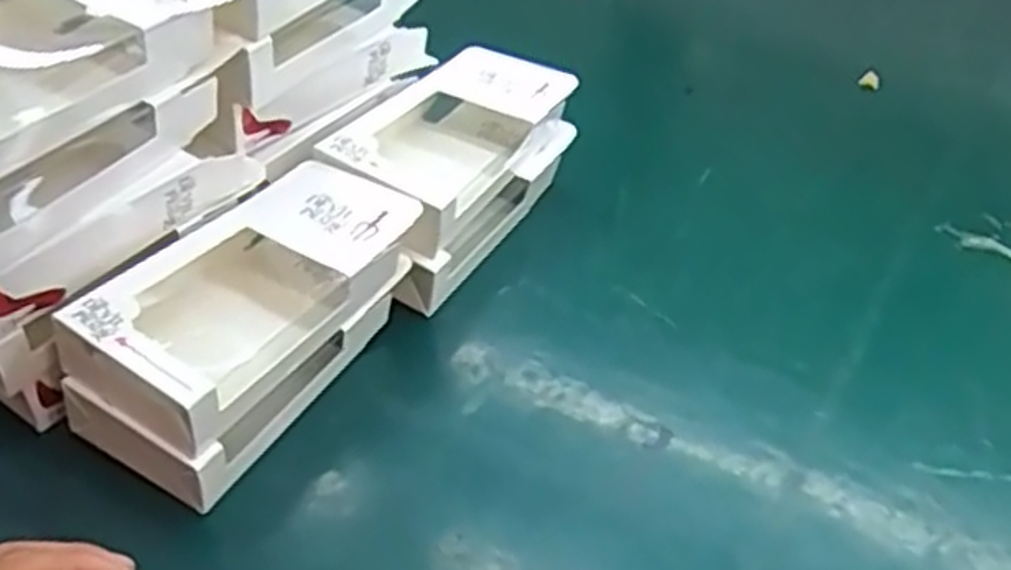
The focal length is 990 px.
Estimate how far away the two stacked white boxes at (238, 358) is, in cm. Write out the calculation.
Edge pixels: (357, 175), (95, 447)
True span: about 21.6 cm
Span in the image = sqrt((357 - 95)^2 + (447 - 175)^2) = 378 px
Depth = focal length * true span / span in the image = 990 * 21.6 / 378 = 56.6 cm
